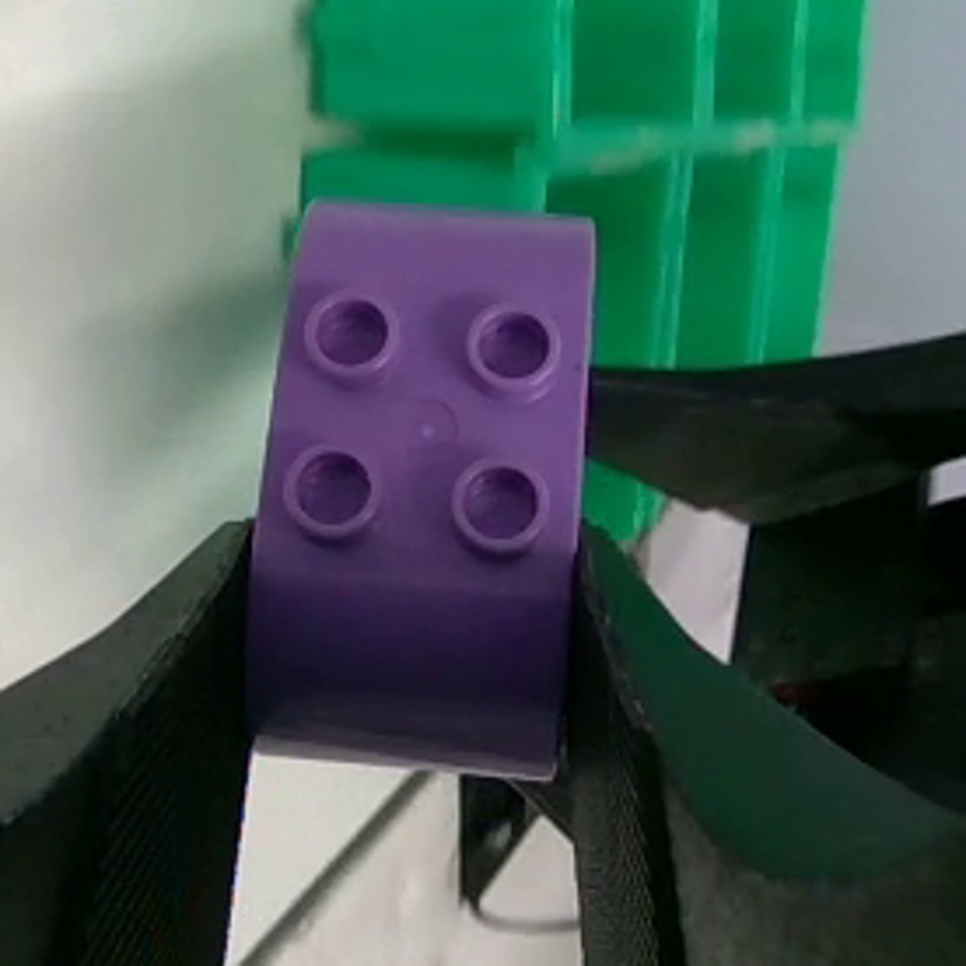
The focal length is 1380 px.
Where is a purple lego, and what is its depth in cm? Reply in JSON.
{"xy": [425, 439], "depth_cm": 13.2}
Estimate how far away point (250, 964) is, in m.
0.452
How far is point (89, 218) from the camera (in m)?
0.324
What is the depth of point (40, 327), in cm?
31.6
